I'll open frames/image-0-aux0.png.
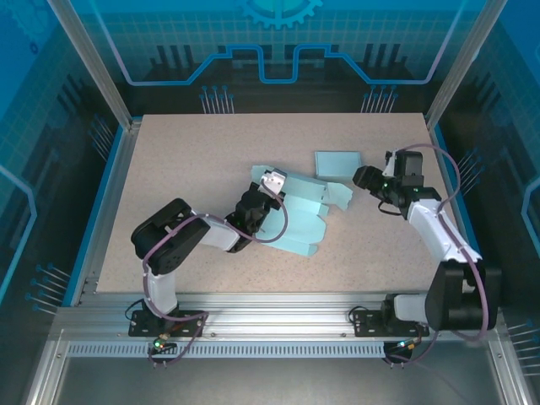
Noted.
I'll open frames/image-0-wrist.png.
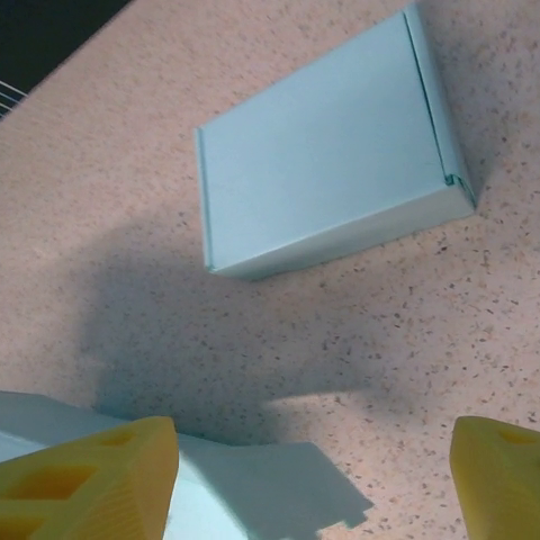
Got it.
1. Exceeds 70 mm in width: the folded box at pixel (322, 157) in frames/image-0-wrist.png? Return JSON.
{"result": true}
